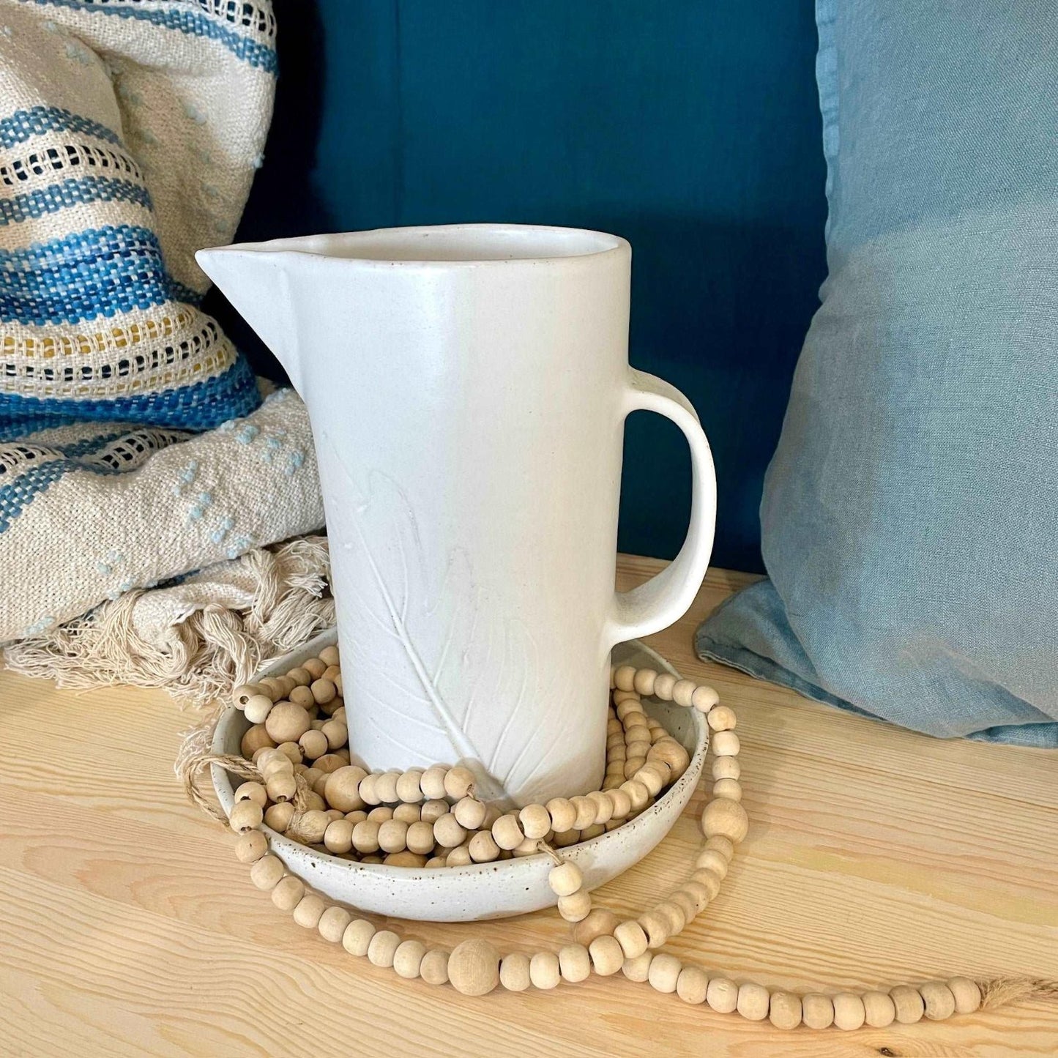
[INFO] estimated depth of the pitcher rim: 25 inches
[INFO] the shallow ceramic bowl z distance from camera: 23 inches
[INFO] the spot at pixel x=31, y=709-the spot at pixel x=947, y=252 closer to camera: the spot at pixel x=947, y=252
[INFO] depth of the pitcher handle: 24 inches
[INFO] estimated 3D distance, the pitcher handle @ x=699, y=531 to the spot at pixel x=947, y=252: 6 inches
[INFO] the white ceramic pitcher @ x=472, y=482 → the pitcher rim @ x=472, y=230 length: 5 inches
